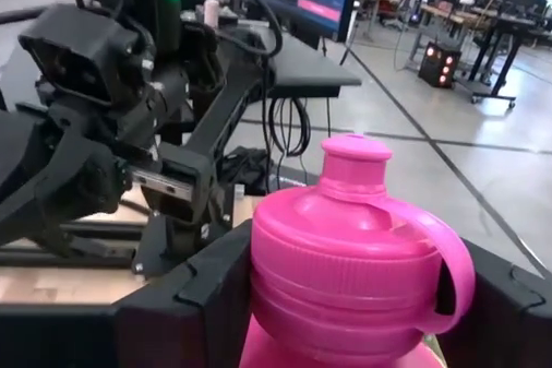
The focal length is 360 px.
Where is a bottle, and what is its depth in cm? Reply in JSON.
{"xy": [351, 249], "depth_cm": 6.9}
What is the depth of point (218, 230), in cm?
50.2
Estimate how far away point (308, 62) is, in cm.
97.1
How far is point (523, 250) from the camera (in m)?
2.10
